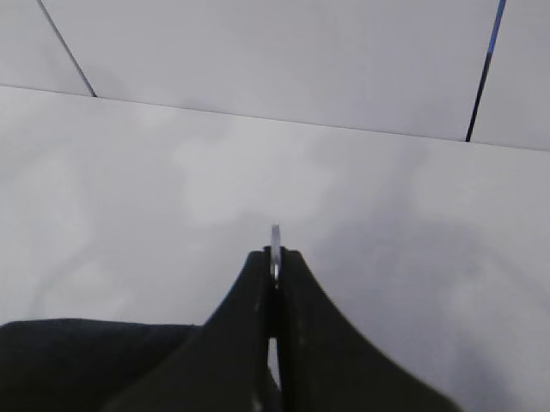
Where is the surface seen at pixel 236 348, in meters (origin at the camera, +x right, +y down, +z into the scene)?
(-0.007, 0.027, 0.072)

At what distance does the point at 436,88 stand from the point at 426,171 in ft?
0.211

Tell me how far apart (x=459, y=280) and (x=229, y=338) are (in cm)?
23.8

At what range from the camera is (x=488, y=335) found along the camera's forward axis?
25.0cm

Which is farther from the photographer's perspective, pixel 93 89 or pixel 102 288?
pixel 93 89

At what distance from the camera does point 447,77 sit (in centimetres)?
31.9

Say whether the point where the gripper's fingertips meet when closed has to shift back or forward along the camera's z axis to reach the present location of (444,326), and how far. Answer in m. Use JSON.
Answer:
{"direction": "forward", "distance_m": 0.136}

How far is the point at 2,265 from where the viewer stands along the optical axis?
1.133ft

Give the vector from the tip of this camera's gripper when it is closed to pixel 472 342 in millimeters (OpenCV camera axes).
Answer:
(115, 63, 128)

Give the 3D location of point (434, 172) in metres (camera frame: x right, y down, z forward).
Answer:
(0.124, -0.014, 0.334)

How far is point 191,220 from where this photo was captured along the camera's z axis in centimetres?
34.6

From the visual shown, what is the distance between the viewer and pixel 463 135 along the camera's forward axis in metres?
0.353

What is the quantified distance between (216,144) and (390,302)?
217 millimetres

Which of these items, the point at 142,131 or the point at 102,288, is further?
the point at 142,131

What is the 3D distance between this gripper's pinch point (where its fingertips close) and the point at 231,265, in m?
0.195

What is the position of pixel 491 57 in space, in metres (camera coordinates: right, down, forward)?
(0.149, -0.093, 0.296)

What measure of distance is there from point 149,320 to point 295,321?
9.40 inches

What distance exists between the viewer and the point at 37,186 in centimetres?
40.1

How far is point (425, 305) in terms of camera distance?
26.7 cm

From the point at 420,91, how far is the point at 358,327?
190 millimetres

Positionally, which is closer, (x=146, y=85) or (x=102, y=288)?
(x=102, y=288)

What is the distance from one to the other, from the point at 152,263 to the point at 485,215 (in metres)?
0.247

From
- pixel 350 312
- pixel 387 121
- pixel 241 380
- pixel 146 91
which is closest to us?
pixel 241 380

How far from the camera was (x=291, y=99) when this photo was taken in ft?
1.276

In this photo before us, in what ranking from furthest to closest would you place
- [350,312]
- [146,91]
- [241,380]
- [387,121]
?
[146,91]
[387,121]
[350,312]
[241,380]

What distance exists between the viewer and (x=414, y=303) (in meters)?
0.269

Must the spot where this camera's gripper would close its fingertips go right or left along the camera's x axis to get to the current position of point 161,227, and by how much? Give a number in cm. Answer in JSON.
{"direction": "left", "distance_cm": 9.3}
